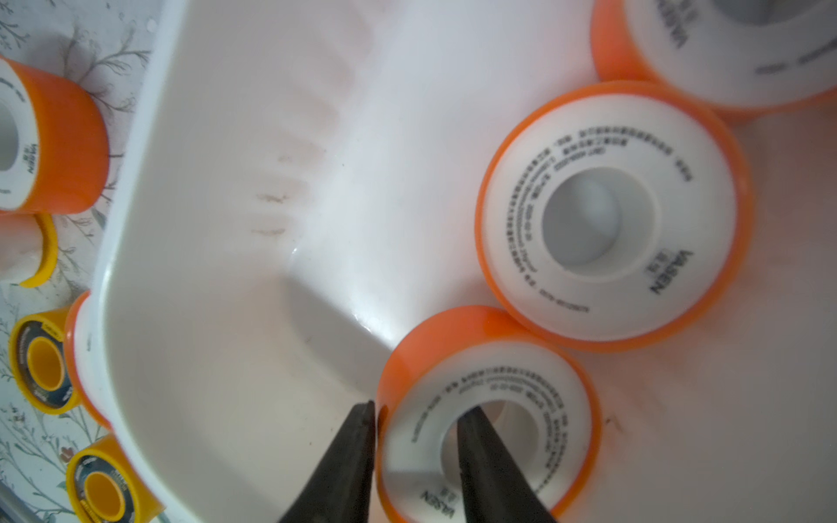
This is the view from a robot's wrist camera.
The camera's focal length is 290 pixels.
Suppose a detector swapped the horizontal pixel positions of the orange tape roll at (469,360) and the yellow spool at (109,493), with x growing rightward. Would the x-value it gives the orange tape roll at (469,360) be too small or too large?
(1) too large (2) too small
2
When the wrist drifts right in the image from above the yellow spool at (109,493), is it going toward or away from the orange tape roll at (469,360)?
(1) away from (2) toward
2
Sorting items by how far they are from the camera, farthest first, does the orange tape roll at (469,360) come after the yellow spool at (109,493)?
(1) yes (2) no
1
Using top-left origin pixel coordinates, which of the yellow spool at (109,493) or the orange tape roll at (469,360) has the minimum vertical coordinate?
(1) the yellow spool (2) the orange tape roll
2
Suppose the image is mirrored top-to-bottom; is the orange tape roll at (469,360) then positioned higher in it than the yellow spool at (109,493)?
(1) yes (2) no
2
